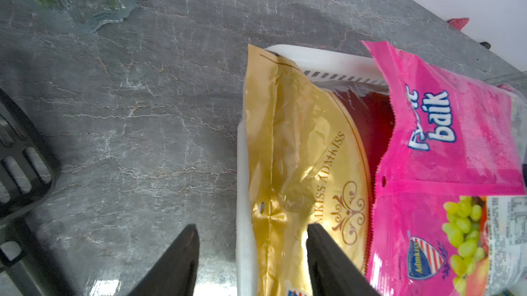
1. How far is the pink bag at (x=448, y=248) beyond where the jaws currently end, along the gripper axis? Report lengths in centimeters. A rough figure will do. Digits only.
3
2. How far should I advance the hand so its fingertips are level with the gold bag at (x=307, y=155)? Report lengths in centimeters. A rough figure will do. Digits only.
5
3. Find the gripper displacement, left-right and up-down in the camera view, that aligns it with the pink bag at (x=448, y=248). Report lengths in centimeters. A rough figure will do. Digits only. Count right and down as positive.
[16, 6]
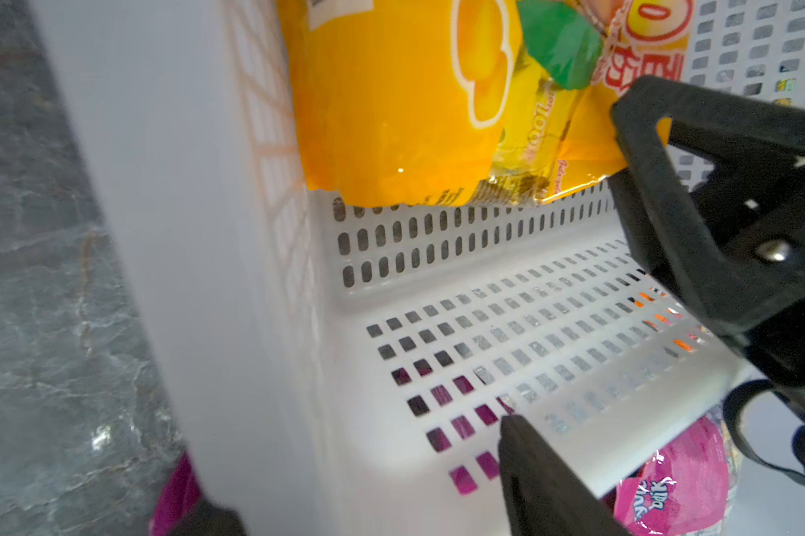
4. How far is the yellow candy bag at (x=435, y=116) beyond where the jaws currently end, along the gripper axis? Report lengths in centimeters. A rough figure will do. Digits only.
4
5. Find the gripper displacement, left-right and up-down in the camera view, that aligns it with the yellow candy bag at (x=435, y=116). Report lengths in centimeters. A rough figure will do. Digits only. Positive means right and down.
[1, -8]
